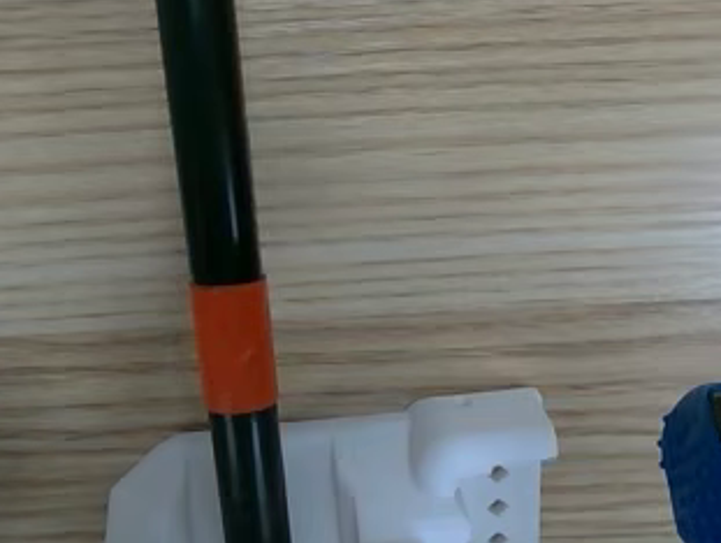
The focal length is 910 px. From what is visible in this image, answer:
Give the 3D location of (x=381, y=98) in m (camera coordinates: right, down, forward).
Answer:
(0.004, -0.030, 0.166)

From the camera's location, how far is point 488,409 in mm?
175

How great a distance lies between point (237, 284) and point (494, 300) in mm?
59

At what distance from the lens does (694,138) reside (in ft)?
0.570

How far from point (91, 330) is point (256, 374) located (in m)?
0.045

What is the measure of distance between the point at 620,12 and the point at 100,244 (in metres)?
0.102

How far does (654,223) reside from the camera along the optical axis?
0.178 metres

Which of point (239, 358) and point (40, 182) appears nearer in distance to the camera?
point (239, 358)

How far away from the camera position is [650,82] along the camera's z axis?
0.556ft

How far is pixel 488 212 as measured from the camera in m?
0.174

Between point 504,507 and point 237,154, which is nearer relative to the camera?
point 237,154

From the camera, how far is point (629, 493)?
0.648 feet

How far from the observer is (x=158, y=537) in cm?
16.2

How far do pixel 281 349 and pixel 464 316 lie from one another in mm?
37

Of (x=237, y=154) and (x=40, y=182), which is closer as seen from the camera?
(x=237, y=154)

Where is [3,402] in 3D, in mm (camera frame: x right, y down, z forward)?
(-70, 26, 178)

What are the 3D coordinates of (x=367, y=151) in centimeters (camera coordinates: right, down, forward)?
(0.1, -2.1, 16.9)

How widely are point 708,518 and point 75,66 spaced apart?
0.124m

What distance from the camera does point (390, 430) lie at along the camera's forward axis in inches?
7.04

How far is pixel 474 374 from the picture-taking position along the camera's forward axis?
0.607ft

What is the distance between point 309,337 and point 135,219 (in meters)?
0.040
